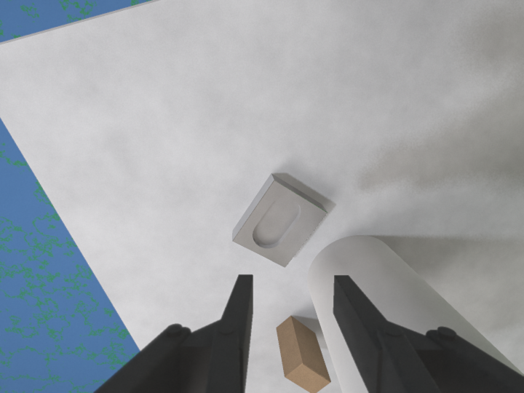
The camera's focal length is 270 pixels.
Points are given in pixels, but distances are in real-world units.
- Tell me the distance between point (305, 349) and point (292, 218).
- About 15.2 cm.
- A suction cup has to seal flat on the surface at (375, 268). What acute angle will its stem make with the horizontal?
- About 2°.
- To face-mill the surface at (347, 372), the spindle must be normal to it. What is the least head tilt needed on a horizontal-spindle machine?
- About 1°.
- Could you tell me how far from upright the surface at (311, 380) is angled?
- About 90°.
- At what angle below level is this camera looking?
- About 68°.
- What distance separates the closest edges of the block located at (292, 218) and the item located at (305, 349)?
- About 8.7 cm.
